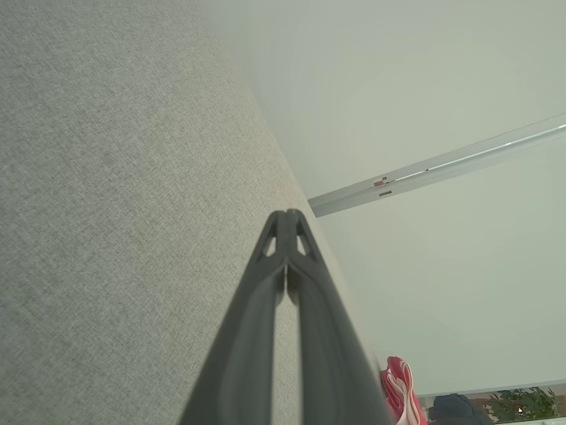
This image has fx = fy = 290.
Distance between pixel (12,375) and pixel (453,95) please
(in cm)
81.2 centimeters

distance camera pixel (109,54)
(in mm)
202 millimeters

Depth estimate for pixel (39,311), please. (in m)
0.133 meters

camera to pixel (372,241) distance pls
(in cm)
91.7 centimeters

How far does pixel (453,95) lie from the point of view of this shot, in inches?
25.6 inches

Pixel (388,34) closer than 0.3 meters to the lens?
no

